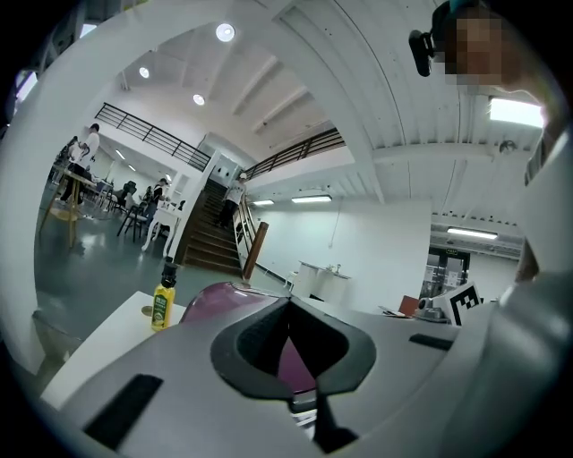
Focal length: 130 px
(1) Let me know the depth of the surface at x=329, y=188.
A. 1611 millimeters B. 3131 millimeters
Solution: B. 3131 millimeters
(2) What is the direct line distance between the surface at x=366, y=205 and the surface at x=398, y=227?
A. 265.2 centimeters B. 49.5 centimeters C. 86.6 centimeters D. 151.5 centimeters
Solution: C. 86.6 centimeters
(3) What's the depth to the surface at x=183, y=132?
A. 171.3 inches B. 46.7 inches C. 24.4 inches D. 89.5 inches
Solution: A. 171.3 inches
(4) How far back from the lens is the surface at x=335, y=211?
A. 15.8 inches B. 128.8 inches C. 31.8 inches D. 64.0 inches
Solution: B. 128.8 inches
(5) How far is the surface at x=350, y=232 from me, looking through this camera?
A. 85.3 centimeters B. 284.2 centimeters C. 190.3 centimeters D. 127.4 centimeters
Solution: B. 284.2 centimeters
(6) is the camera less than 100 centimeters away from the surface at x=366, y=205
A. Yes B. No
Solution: B. No
